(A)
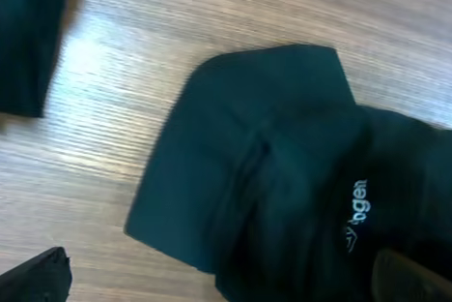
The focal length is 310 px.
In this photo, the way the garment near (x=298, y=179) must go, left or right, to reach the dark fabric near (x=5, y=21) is left.
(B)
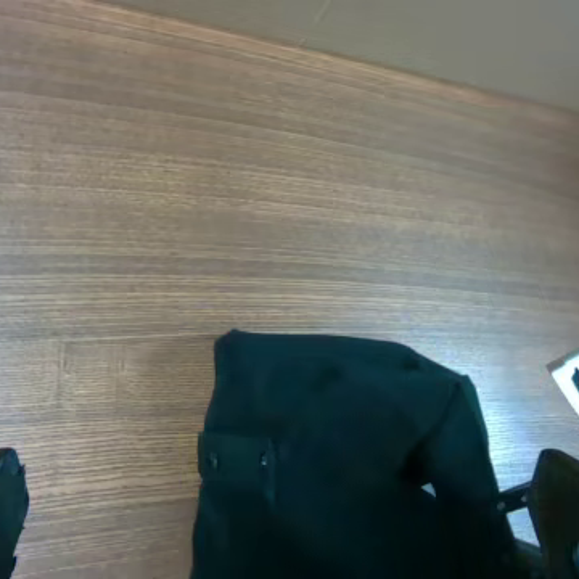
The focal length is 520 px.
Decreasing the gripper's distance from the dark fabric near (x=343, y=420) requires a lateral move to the right.
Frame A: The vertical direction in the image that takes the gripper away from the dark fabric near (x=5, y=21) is down.
